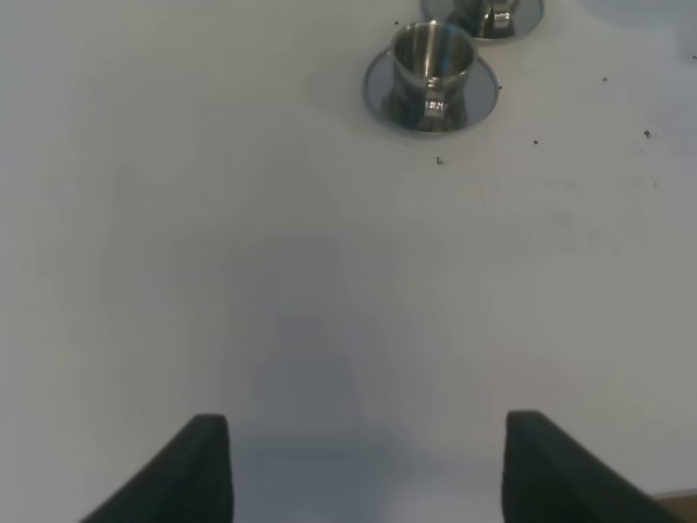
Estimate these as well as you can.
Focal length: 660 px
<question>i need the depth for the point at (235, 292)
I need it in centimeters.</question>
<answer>38.8 centimeters</answer>
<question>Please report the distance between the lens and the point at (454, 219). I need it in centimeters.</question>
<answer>41.4 centimeters</answer>
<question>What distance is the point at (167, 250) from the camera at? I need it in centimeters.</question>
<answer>40.4 centimeters</answer>
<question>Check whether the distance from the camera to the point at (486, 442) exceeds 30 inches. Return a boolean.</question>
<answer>False</answer>
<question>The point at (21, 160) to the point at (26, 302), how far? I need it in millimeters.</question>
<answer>110 millimeters</answer>
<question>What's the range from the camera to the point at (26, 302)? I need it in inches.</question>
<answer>15.2 inches</answer>
